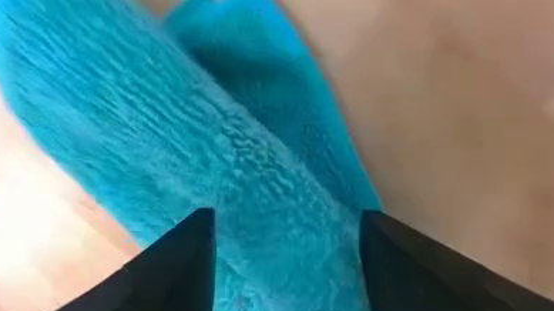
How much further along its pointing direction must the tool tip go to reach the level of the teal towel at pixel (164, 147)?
Only counting the approach direction, the teal towel at pixel (164, 147) is forward of the fingertip plane by 0.028 meters.
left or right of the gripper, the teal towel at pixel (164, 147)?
To bring the tool in line with the teal towel at pixel (164, 147), nudge it left.
